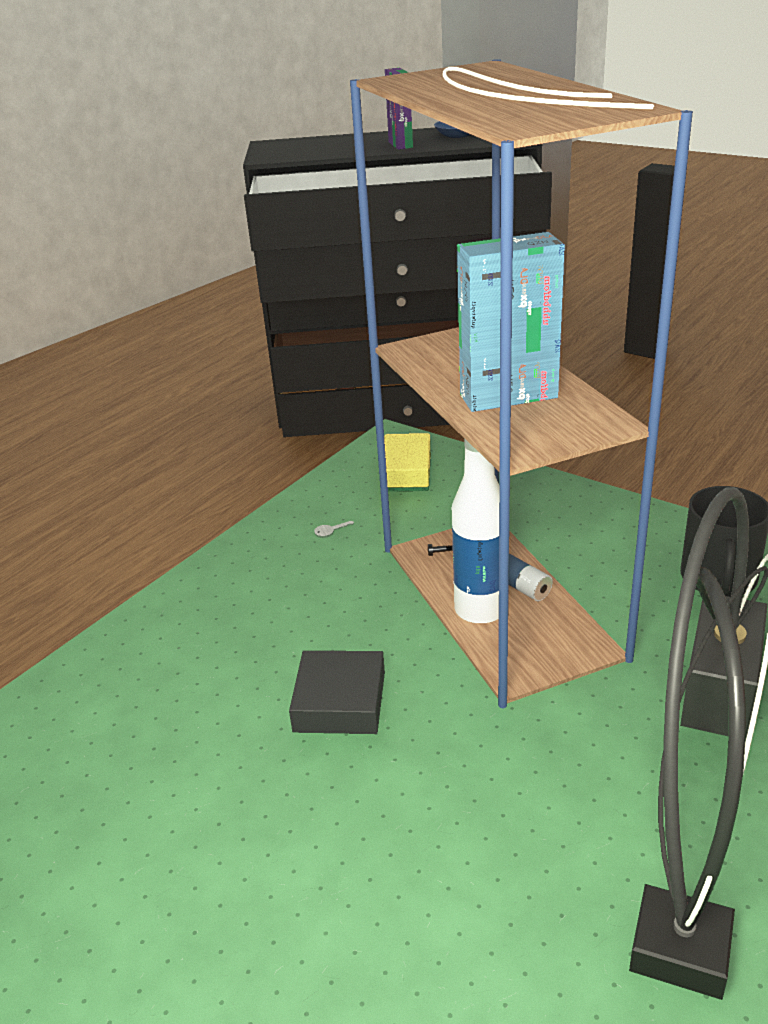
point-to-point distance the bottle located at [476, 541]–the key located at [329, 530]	292 mm
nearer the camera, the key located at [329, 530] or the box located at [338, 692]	the box
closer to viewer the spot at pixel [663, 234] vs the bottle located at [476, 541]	the bottle located at [476, 541]
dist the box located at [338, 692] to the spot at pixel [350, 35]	3840 mm
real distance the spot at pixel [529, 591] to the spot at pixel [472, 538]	122 mm
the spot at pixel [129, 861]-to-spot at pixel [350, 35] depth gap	3258 mm
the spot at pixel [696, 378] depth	3027 mm
